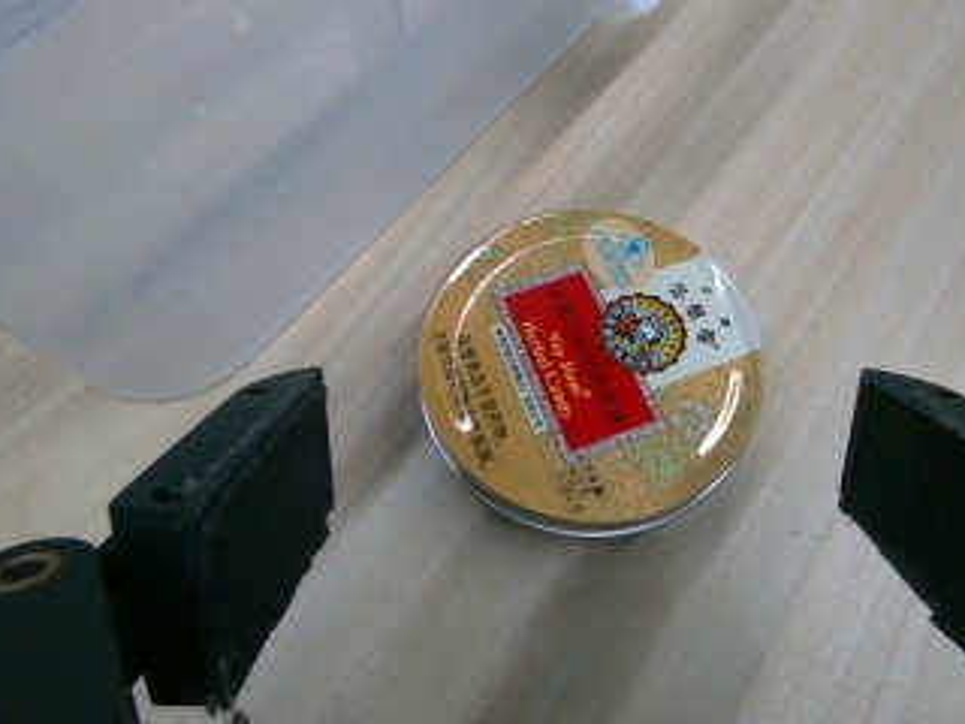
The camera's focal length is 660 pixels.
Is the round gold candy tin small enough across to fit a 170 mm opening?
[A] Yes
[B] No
[A]

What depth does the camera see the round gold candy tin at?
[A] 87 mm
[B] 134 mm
[B]

